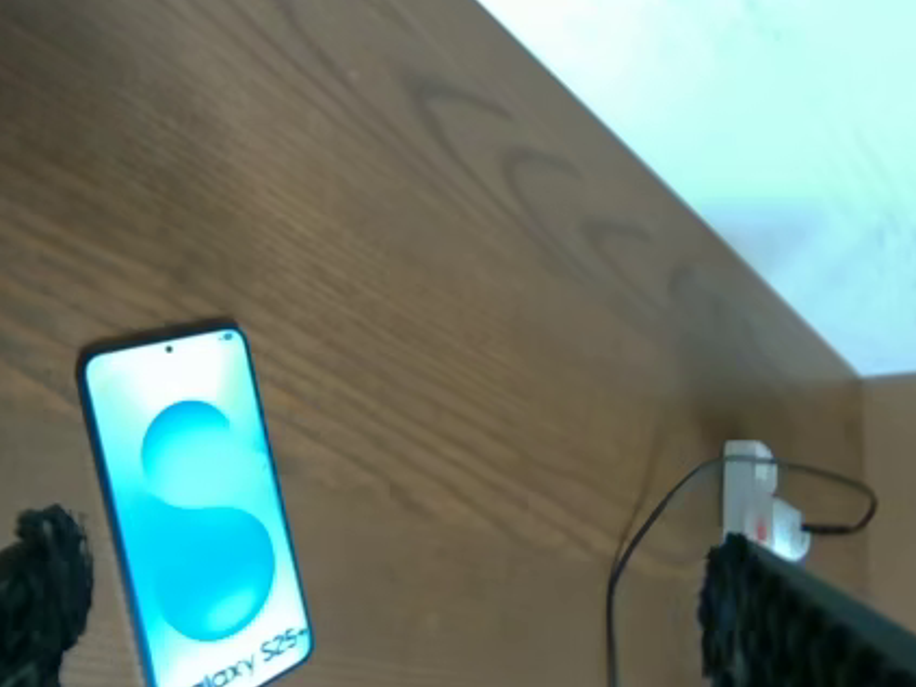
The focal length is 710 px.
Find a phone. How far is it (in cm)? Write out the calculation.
Pixel: (165, 380)
Edges: (116, 537), (281, 500)
Span in pixels = √((281 − 116)² + (537 − 500)²) = 169 px
Actual span ≈ 7.3 cm
Distance from the camera = focal length × actual span / span in pixels = 710 × 7.3 / 169 = 30.7 cm
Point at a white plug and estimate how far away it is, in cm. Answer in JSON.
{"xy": [763, 519], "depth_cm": 60.4}
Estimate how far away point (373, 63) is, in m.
0.417
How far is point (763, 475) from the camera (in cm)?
64.4
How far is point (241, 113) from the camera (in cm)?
34.9
